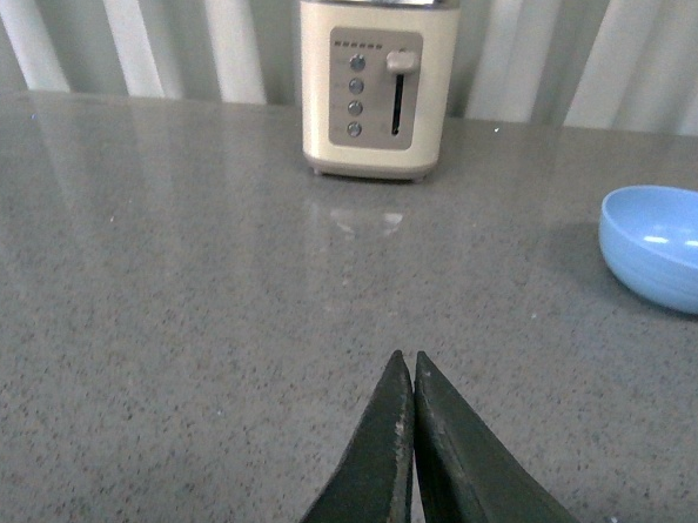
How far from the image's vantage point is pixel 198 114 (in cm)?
72.7

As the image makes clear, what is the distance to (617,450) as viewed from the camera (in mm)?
238

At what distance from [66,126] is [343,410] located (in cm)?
62.7

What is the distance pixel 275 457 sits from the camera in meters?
0.23

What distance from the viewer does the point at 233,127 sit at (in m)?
0.68

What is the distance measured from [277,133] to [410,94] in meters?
0.27

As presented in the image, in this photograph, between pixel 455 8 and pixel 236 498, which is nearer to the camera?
pixel 236 498

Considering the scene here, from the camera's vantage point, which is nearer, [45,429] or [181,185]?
[45,429]

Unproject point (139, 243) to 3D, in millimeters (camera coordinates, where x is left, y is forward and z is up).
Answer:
(178, 401, 15)

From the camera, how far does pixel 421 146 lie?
48.0cm

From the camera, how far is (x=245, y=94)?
0.77 m

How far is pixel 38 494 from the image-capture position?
0.698ft

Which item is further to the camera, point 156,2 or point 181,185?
point 156,2

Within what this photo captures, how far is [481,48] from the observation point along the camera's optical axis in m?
0.68

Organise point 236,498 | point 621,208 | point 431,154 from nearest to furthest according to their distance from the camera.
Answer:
point 236,498, point 621,208, point 431,154

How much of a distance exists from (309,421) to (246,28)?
0.63 meters

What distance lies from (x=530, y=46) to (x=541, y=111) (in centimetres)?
11.0

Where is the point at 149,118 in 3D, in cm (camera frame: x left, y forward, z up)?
(29.6, 70.2, 21.3)

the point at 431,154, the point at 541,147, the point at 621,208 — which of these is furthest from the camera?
the point at 541,147

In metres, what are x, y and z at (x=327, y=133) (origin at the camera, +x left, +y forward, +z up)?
(0.022, 0.479, 0.130)

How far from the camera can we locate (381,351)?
0.30 metres

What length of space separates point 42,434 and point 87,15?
0.72 m

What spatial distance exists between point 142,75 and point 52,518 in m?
0.72
